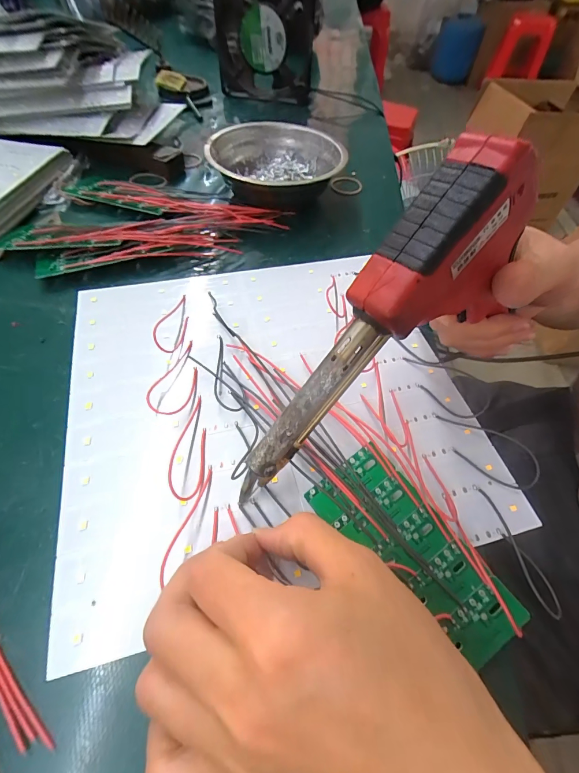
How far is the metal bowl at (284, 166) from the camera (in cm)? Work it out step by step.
Endpoints: (204, 145), (345, 166)
Physical size ~ 13.6 cm
Size in pixels = sqrt((345 - 204)**2 + (166 - 145)**2) = 143 px
Focal length ~ 350 px
Depth = focal length * physical size / size in pixels = 350 * 13.6 / 143 = 33.3 cm
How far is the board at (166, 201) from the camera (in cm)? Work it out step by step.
Endpoints: (79, 189), (289, 227)
Physical size ~ 19.4 cm
Size in pixels = sqrt((289 - 79)**2 + (227 - 189)**2) = 213 px
Depth = focal length * physical size / size in pixels = 350 * 19.4 / 213 = 31.9 cm
